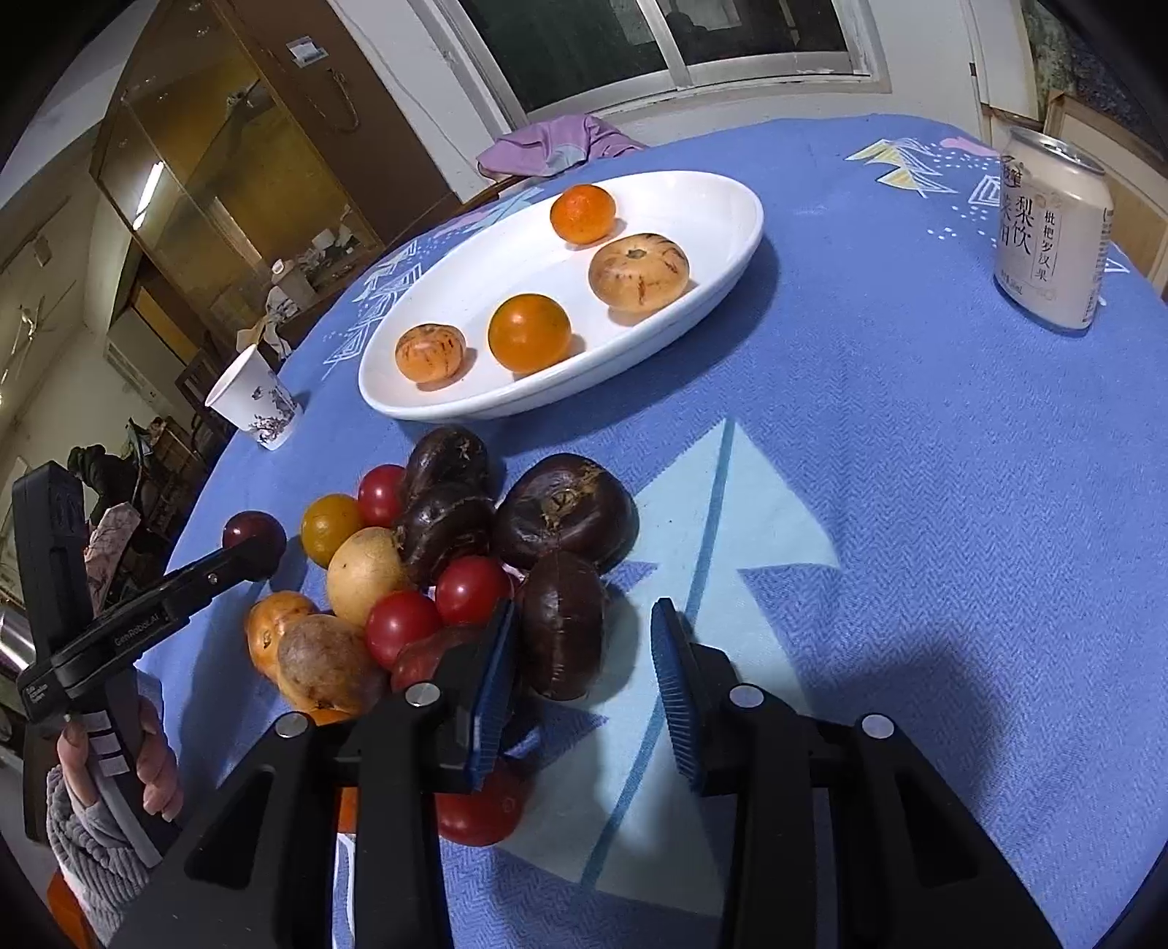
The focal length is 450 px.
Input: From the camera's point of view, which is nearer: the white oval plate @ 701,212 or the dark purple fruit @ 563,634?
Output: The dark purple fruit, by the look of it.
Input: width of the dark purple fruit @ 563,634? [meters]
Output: I'd put it at 0.021 meters.
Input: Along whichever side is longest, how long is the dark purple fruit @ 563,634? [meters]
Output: 0.041 meters or so.
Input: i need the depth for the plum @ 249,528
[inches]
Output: Maybe 7.7 inches.
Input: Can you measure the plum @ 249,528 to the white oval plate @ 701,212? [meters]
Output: Around 0.327 meters, point to point.
